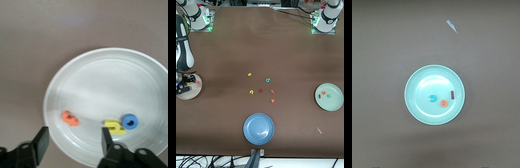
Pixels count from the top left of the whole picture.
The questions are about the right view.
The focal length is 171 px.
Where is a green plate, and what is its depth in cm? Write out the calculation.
Location: (428, 83)
Edge pixels: (404, 95), (465, 95)
Span in pixels = 465 - 404 = 61 px
Actual span ≈ 19.9 cm
Depth = focal length × actual span / span in pixels = 171 × 19.9 / 61 = 55.8 cm
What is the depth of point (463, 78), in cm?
58.2
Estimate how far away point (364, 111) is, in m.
0.581
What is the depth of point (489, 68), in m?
0.582
